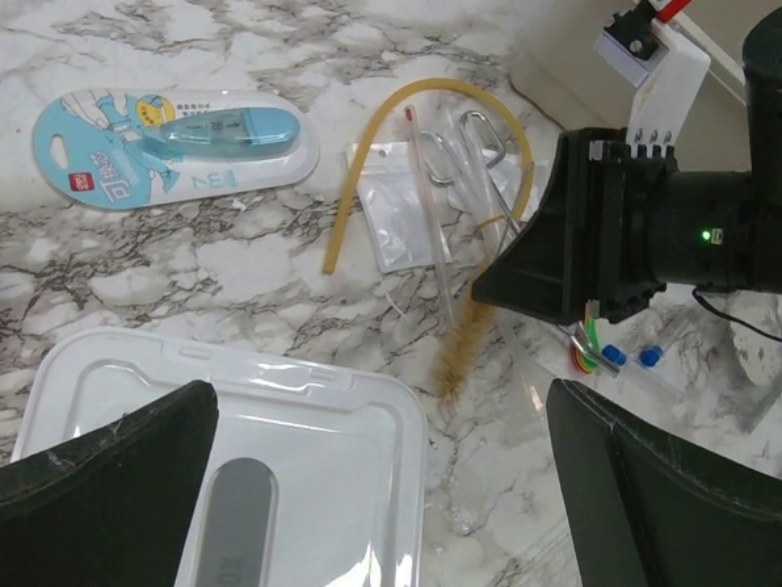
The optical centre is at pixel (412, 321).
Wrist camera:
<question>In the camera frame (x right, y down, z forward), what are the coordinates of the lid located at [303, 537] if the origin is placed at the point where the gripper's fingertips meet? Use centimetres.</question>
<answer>(-5.1, 9.8, 15.7)</answer>
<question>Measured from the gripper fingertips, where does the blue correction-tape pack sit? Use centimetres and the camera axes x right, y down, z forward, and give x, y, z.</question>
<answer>(-16.0, -12.4, 19.1)</answer>
